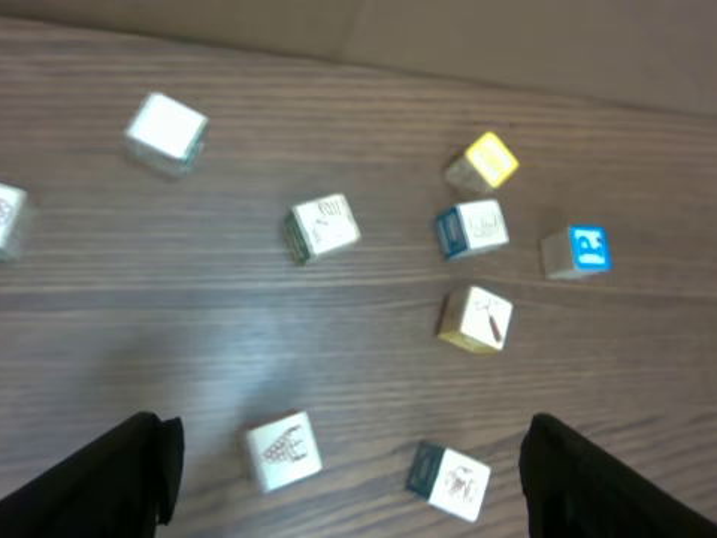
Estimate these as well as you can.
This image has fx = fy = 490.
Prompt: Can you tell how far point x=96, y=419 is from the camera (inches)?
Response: Roughly 9.5 in from the viewpoint.

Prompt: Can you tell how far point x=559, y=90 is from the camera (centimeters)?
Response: Point x=559, y=90 sits about 41.0 cm away.

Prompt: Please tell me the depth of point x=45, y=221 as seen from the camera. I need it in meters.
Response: I'd estimate 0.255 m.

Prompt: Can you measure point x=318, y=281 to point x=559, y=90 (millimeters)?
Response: Roughly 269 mm in a straight line.

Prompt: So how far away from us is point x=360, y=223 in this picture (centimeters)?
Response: 32.1 cm.

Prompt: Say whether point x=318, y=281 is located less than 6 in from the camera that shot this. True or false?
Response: False

